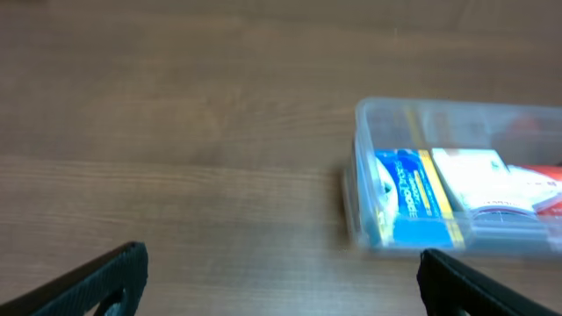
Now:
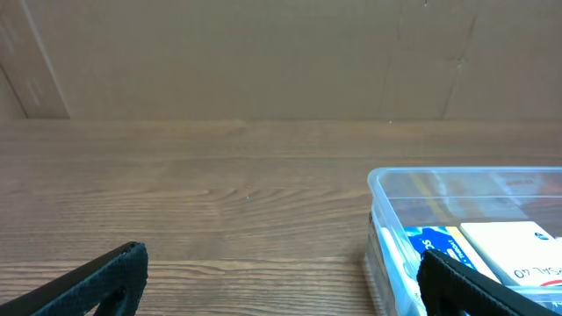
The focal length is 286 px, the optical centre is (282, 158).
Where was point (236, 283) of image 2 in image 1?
[234, 186]
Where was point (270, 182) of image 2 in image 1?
[265, 93]
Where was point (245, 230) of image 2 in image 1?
[241, 140]
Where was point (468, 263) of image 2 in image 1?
[428, 183]
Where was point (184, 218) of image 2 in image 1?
[185, 126]
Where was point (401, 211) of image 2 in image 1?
[383, 136]
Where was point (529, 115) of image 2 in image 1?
[544, 31]
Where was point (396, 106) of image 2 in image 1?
[405, 13]
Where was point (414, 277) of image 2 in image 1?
[377, 198]
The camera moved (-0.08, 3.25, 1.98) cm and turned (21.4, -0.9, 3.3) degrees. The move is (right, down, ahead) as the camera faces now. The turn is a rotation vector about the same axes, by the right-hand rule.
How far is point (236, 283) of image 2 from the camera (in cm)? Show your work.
In image 1: (234, 186)
Lens distortion: small
Corrected for the turn = (234, 186) rotated by (-21.4, 0.9, -3.3) degrees = (238, 306)
Disparity in y = 306 - 283 = 23 px
Pixels from centre = 306 - 158 = 148 px
Depth = (focal length * move down - pixels from centre * move ahead) / disparity = (286 * 3.25 - 148 * 1.98) / 23 = (929.5 - 293.04) / 23 = 636.46 / 23 = 27.7 cm
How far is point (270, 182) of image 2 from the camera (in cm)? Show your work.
In image 1: (265, 93)
Lens distortion: small
Corrected for the turn = (265, 93) rotated by (-21.4, 0.9, -3.3) degrees = (269, 202)
Disparity in y = 202 - 182 = 20 px
Pixels from centre = 202 - 158 = 44 px
Depth = (focal length * move down - pixels from centre * move ahead) / disparity = (286 * 3.25 - 44 * 1.98) / 20 = (929.5 - 87.12) / 20 = 842.38 / 20 = 42.1 cm
